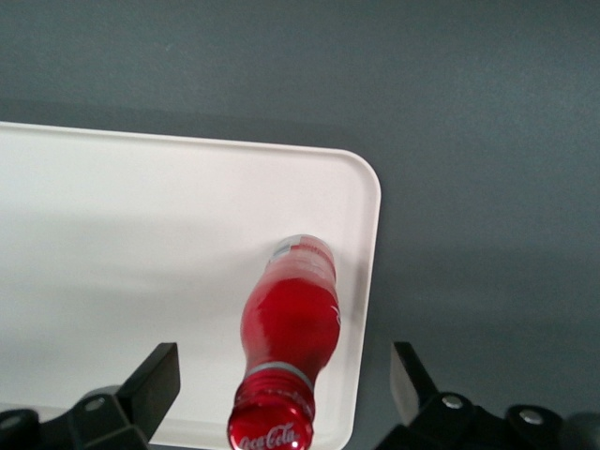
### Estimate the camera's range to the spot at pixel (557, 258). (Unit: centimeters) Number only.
29.3

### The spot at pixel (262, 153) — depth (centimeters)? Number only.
28.2

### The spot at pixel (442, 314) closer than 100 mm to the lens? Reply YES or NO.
NO

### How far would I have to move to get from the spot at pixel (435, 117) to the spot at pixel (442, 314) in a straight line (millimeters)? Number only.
162

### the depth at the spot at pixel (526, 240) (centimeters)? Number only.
29.1

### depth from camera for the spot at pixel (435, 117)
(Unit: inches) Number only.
10.9

